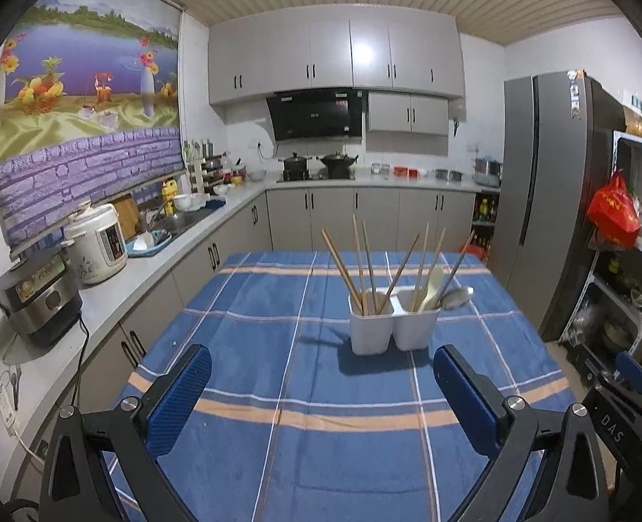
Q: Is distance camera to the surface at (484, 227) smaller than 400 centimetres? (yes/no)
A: yes
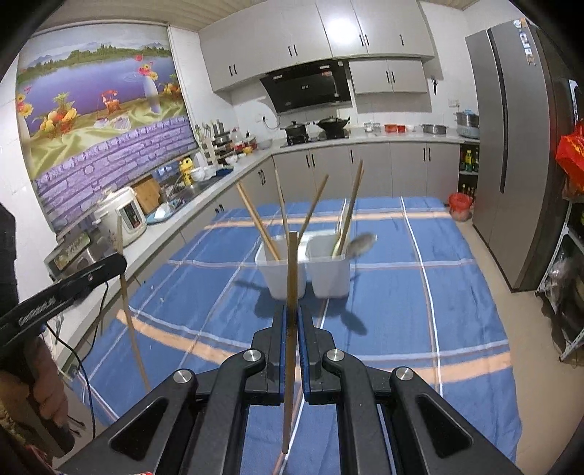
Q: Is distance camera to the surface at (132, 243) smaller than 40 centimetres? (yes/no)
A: no
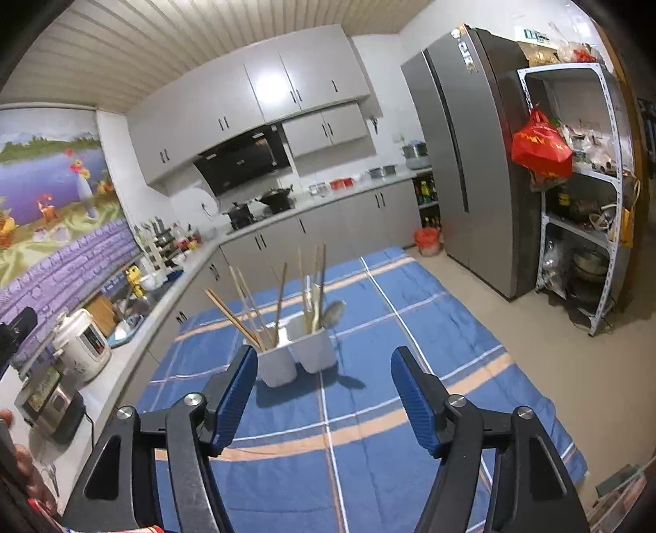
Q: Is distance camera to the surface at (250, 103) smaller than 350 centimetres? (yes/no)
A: yes
